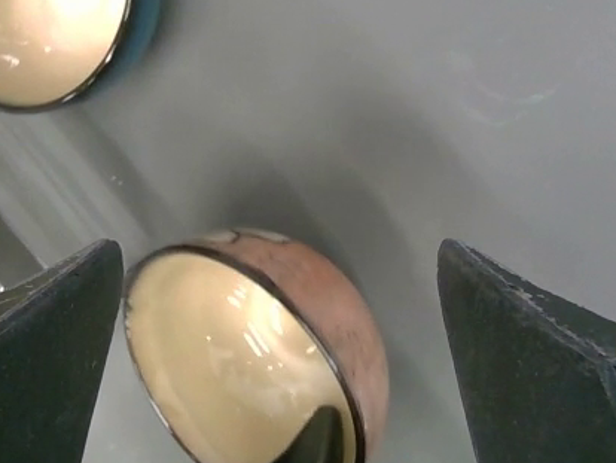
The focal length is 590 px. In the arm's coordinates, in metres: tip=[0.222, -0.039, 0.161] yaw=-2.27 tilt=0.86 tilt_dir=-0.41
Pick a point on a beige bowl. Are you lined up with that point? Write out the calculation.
Beige bowl: pixel (222, 289)
Spot straight below the gripper: (377, 194)
Offset right in the picture ≈ -0.057 m
Offset up in the picture ≈ -0.039 m
Picture right, in the arm's axes = (cos(yaw), sin(yaw)) = (cos(-2.27), sin(-2.27)) = (-0.644, -0.765)
Picture up, in the arm's axes = (-sin(yaw), cos(yaw)) = (0.765, -0.644)
Move = offset right × picture right + offset up × picture up = -0.057 × (-0.644, -0.765) + (-0.039) × (0.765, -0.644) = (0.007, 0.069) m
Target = tip + move = (0.222, -0.039) + (0.007, 0.069) = (0.229, 0.030) m
Distance to move = √(0.007² + 0.069²) = 0.069 m
Lined up (within 0.02 m)? 0.069 ≥ 0.02, so no
